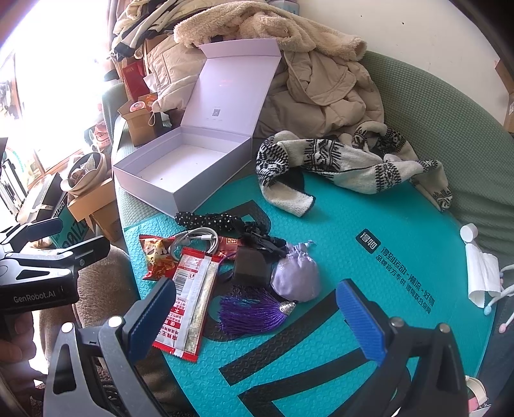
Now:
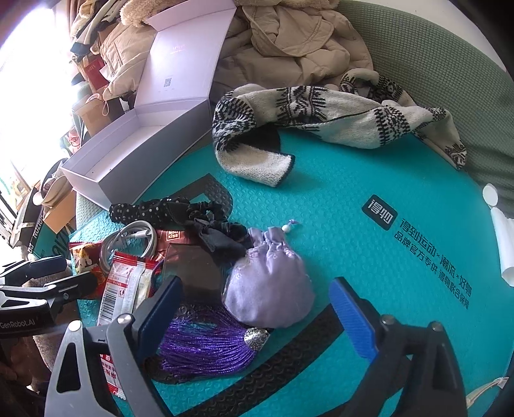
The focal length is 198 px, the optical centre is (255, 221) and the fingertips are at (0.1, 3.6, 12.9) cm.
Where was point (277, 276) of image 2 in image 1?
[303, 270]
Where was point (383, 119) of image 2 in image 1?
[381, 173]
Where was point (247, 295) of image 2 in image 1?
[287, 279]
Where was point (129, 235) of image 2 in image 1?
[194, 236]
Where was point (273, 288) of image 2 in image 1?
[301, 276]
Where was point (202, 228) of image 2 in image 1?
[257, 238]
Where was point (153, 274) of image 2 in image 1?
[219, 265]
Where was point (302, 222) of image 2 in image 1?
[315, 242]
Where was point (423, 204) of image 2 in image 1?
[402, 238]
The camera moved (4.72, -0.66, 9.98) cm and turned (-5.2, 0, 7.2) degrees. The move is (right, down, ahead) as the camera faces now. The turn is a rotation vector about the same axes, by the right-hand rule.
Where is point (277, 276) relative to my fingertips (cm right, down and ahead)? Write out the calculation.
In image 1: (303, 270)
Lens distortion: small
With the camera's turn undone = (303, 270) rotated by (5.2, 0, -7.2) degrees = (307, 245)
Parallax in y = 245 - 276 = -31 px
Pixels from centre = 245 - 221 = 24 px
Depth = (focal length · move down - pixels from centre · move ahead) / parallax = (198 · (-0.66) - 24 · 9.98) / (-31) = (-130.68 - 239.52) / (-31) = -370.2 / (-31) = 11.9 cm
Right of the camera = (x - centre x) · depth / focal length = (277 - 255) · 11.9 / 198 = 1.3 cm
Down from the camera = (y - centre y) · depth / focal length = (276 - 221) · 11.9 / 198 = 3.3 cm
From the fingertips = (right, down, depth) - fingertips = (1.3, 3.3, 11.9) - (0.1, 3.6, 12.9) = (1.2, -0.3, -1.0) cm
Would the fingertips close on that exact spot? yes
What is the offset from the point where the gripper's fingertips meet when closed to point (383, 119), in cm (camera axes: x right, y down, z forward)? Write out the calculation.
In image 1: (381, 173)
Lens distortion: too large to triangulate
Estimated depth ≈ 20.5 cm
Right of the camera ≈ 17.8 cm
Down from the camera ≈ -14.3 cm
From the fingertips = (right, down, depth) - fingertips = (17.8, -14.3, 20.5) - (0.1, 3.6, 12.9) = (17.7, -17.9, 7.6) cm
Would the fingertips close on that exact spot? no
